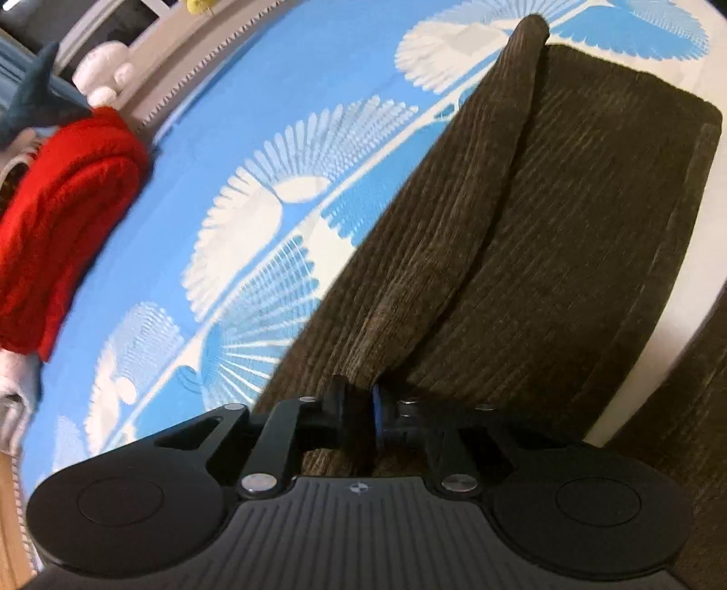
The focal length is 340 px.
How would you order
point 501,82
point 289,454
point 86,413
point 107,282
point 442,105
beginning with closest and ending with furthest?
point 289,454 < point 501,82 < point 442,105 < point 86,413 < point 107,282

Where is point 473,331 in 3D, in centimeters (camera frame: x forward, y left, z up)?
(15.1, -5.1, -1.2)

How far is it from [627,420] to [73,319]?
82.6 centimetres

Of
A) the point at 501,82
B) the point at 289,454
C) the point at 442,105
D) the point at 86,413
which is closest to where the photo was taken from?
the point at 289,454

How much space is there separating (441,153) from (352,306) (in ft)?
0.290

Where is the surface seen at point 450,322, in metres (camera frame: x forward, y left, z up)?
(0.148, -0.039, -0.007)

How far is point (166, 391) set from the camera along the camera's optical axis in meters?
0.275

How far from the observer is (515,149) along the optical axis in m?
0.161

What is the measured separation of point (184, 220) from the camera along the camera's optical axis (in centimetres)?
37.1

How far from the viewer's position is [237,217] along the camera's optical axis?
1.010 ft

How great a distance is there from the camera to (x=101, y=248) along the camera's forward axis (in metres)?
0.553

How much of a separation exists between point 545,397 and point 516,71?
7.45 inches

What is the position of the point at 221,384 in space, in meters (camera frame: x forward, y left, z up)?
(0.241, 0.107, -0.061)

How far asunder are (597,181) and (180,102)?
90.4cm

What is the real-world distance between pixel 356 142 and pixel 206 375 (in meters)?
0.229

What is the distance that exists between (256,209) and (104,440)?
1.144 ft

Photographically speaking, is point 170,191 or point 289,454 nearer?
point 289,454

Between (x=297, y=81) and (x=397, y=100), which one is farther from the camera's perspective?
(x=297, y=81)

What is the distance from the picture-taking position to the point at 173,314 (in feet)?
1.010

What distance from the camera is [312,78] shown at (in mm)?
354

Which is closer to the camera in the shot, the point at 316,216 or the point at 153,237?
the point at 316,216

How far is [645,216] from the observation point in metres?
0.130

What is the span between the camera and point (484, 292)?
0.503ft
